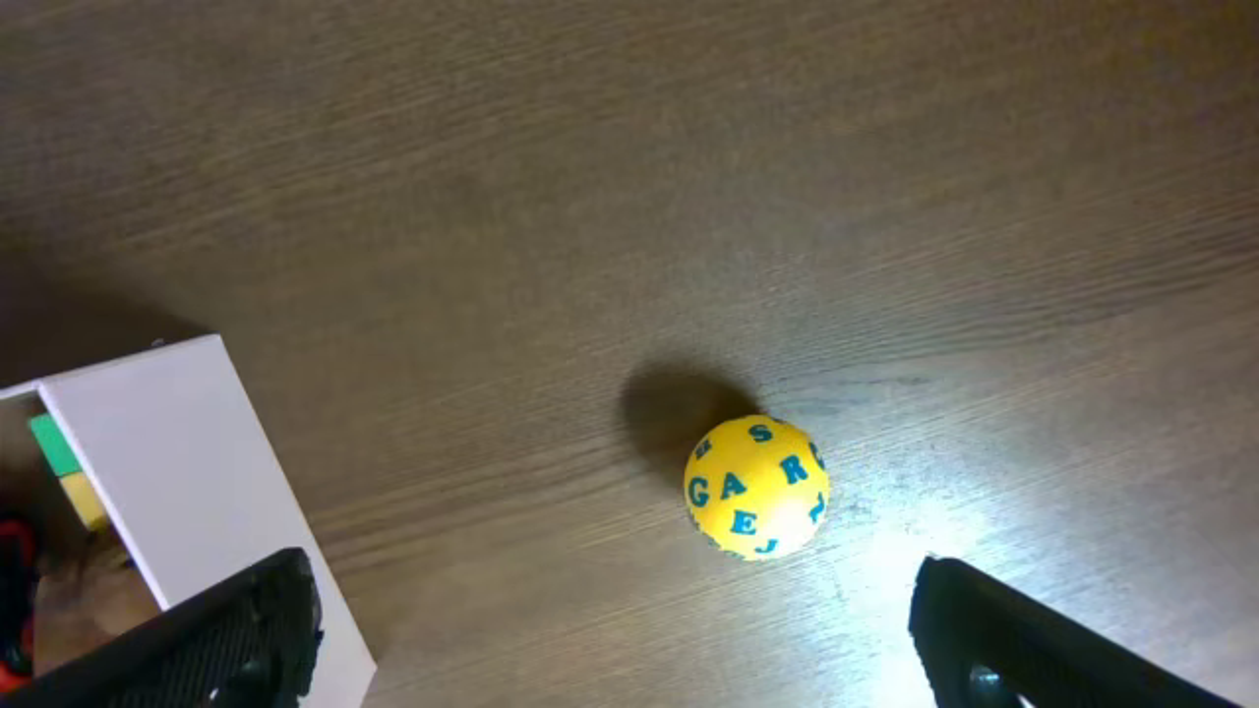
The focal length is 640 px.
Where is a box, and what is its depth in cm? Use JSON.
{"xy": [150, 410], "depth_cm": 24.6}
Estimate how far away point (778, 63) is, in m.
0.299
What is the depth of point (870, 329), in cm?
32.4
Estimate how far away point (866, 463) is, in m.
0.336
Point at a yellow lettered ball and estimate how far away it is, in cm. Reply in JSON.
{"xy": [758, 480], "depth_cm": 26.6}
